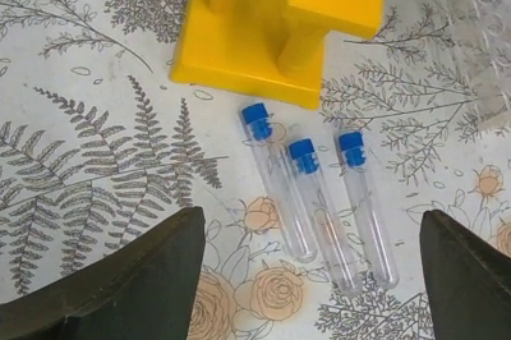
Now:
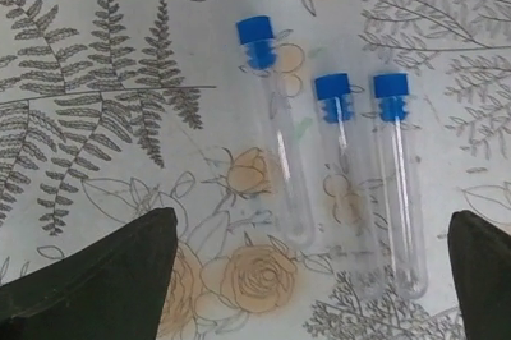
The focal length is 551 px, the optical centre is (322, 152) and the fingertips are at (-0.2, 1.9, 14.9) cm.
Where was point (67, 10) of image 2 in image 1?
[115, 114]
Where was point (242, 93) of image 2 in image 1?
[246, 159]
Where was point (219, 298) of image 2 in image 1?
[249, 313]
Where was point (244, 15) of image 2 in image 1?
[244, 105]
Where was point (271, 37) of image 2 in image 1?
[267, 116]
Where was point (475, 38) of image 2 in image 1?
[394, 108]
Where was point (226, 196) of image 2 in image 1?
[245, 234]
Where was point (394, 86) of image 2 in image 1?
[353, 141]
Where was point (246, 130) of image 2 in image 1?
[253, 185]
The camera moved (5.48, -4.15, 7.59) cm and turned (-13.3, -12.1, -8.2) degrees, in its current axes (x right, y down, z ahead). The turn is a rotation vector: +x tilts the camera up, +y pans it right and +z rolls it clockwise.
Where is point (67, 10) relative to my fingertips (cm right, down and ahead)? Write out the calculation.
Match in image 1: (115, 114)
Lens distortion: small
With the camera's turn undone = (115, 114) rotated by (13.3, 12.1, 8.2) degrees = (250, -35)
Disparity in x = 250 − 67 = 183 px
Pixels from centre = 250 − 322 = -72 px
Depth = (focal length × move right − pixels from centre × move ahead) ÷ disparity = (551 × 5.48 − (-72) × 7.59) ÷ 183 = (3019.48 − (-546.48)) ÷ 183 = 3565.96 ÷ 183 = 19.5 cm
Right of the camera = (x − centre x) × depth ÷ focal length = (67 − 322) × 19.5 ÷ 551 = -9.0 cm
Down from the camera = (y − centre y) × depth ÷ focal length = (10 − 152) × 19.5 ÷ 551 = -5.0 cm
Offset = (right, down, depth) − fingertips = (-9.0, -5.0, 19.5) − (-0.2, 1.9, 14.9) = (-8.8, -6.9, 4.6) cm
Between the fingers? no
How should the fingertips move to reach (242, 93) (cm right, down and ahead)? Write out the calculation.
Match in image 1: (246, 159)
Lens distortion: small
With the camera's turn undone = (246, 159) rotated by (13.3, 12.1, 8.2) degrees = (372, 27)
Disparity in x = 372 − 242 = 130 px
Pixels from centre = 372 − 322 = 50 px
Depth = (focal length × move right − pixels from centre × move ahead) ÷ disparity = (551 × 5.48 − 50 × 7.59) ÷ 130 = (3019.48 − 379.5) ÷ 130 = 2639.98 ÷ 130 = 20.3 cm
Right of the camera = (x − centre x) × depth ÷ focal length = (242 − 322) × 20.3 ÷ 551 = -2.9 cm
Down from the camera = (y − centre y) × depth ÷ focal length = (93 − 152) × 20.3 ÷ 551 = -2.2 cm
Offset = (right, down, depth) − fingertips = (-2.9, -2.2, 20.3) − (-0.2, 1.9, 14.9) = (-2.7, -4.1, 5.4) cm
Between the fingers? no
